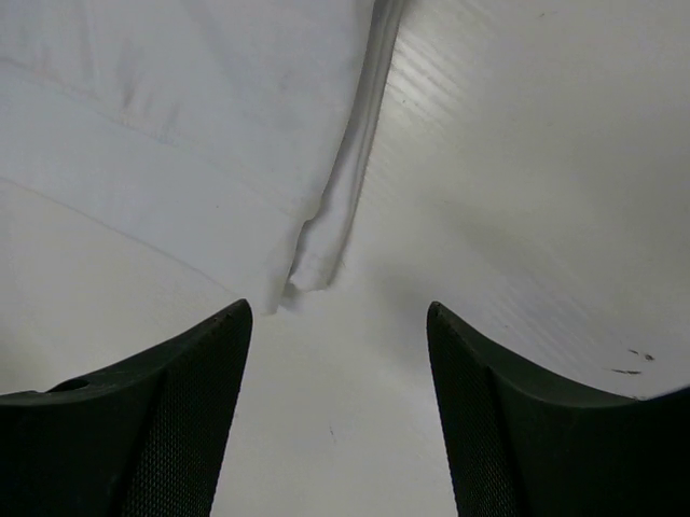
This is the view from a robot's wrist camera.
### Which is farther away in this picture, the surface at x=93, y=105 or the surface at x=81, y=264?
the surface at x=81, y=264

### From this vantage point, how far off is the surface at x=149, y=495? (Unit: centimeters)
about 7.8 cm

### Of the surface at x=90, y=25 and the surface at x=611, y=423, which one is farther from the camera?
the surface at x=90, y=25

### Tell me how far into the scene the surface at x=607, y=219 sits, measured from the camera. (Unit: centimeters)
about 18.1 cm

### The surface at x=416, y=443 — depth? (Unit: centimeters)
about 24.9 cm

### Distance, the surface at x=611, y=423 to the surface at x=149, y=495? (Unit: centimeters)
about 7.8 cm

